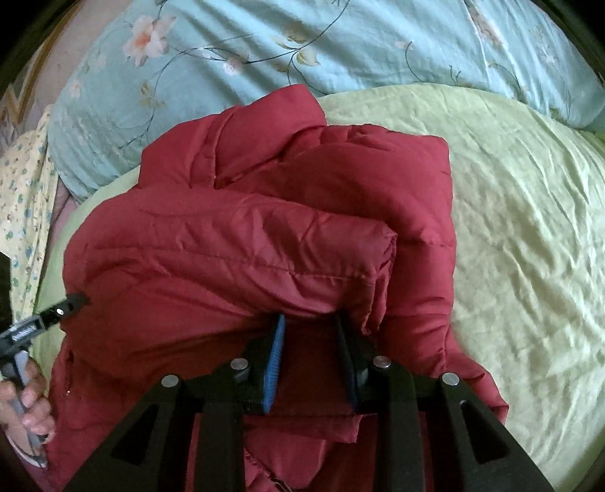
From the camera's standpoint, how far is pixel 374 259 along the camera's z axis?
0.329 feet

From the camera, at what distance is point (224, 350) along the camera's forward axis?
11.4 cm

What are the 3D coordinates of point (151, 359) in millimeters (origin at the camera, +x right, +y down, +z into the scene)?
(-94, 61, 109)

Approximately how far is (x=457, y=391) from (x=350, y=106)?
308 mm

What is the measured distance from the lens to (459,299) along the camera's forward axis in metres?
0.124

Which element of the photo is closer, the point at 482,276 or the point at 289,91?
the point at 482,276

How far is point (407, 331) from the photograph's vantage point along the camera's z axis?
0.098 meters

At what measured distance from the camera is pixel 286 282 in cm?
11.1

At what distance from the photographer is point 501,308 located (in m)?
0.108

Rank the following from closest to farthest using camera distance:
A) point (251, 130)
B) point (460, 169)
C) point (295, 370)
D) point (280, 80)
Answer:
point (295, 370), point (460, 169), point (251, 130), point (280, 80)

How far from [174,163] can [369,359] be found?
285mm

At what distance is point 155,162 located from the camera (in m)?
0.242

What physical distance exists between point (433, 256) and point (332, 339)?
6.5cm

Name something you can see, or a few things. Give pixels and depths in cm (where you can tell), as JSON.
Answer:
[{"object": "dark red quilted jacket", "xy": [246, 246], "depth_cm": 11.2}, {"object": "light blue floral quilt", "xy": [340, 45]}, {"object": "pale green sheet", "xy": [529, 246]}]

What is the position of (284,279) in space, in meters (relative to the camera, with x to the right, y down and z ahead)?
(-0.011, 0.010, 0.111)

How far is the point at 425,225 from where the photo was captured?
4.10 inches

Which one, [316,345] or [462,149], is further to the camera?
[462,149]

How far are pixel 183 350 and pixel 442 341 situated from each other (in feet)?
0.451
